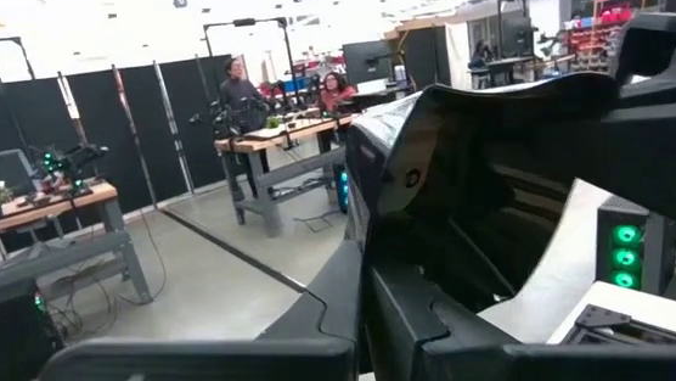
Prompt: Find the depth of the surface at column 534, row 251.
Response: 0.13 m

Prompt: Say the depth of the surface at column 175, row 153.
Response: 4.84 m

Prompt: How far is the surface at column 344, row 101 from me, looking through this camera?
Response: 3.86 m

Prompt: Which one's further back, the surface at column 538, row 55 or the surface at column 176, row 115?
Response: the surface at column 538, row 55

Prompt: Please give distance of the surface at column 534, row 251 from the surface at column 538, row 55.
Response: 6.65 m

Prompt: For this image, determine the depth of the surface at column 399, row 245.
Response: 0.12 m

